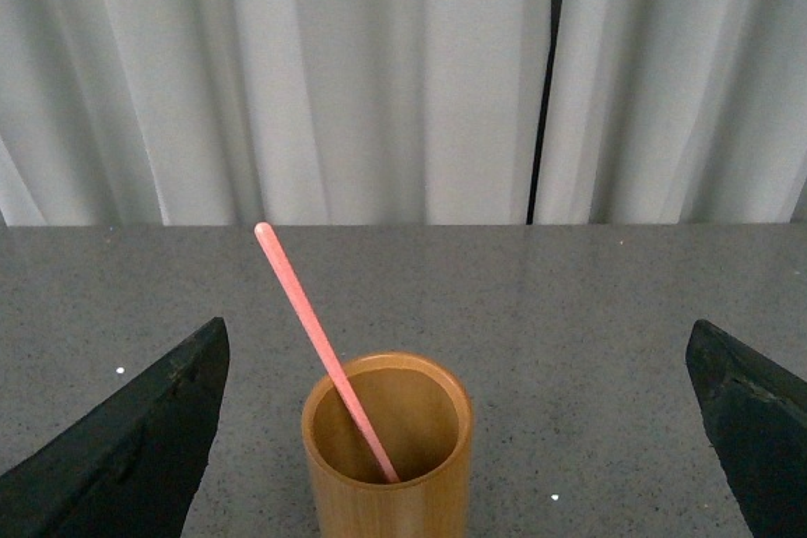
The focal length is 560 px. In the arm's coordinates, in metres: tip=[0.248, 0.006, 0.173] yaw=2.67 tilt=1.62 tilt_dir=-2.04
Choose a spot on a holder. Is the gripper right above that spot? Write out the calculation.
Holder: pixel (390, 513)
Spot straight below the gripper: below the image
Gap right in the image ≈ -0.017 m
Gap up in the image ≈ 0.075 m
Image right, in the arm's axes = (cos(yaw), sin(yaw)) = (cos(2.67), sin(2.67)) = (-0.891, 0.454)
Image up, in the arm's axes = (-sin(yaw), cos(yaw)) = (-0.454, -0.891)
Move = gap right × image right + gap up × image up = -0.017 × (-0.891, 0.454) + 0.075 × (-0.454, -0.891) = (-0.019, -0.075) m
Target = tip + move = (0.248, 0.006) + (-0.019, -0.075) = (0.229, -0.069) m
Length of the move = √((-0.019)² + (-0.075)²) = 0.077 m
Lined up (within 0.02 m)? 0.077 ≥ 0.02, so no
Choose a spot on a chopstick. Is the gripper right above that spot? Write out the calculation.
Chopstick: pixel (319, 343)
Spot straight below the gripper: below the image
Gap right in the image ≈ -0.052 m
Gap up in the image ≈ 0.137 m
Image right, in the arm's axes = (cos(yaw), sin(yaw)) = (cos(2.67), sin(2.67)) = (-0.891, 0.454)
Image up, in the arm's axes = (-sin(yaw), cos(yaw)) = (-0.454, -0.891)
Move = gap right × image right + gap up × image up = -0.052 × (-0.891, 0.454) + 0.137 × (-0.454, -0.891) = (-0.016, -0.146) m
Target = tip + move = (0.248, 0.006) + (-0.016, -0.146) = (0.232, -0.140) m
Length of the move = √((-0.016)² + (-0.146)²) = 0.147 m
Lined up (within 0.02 m)? 0.147 ≥ 0.02, so no
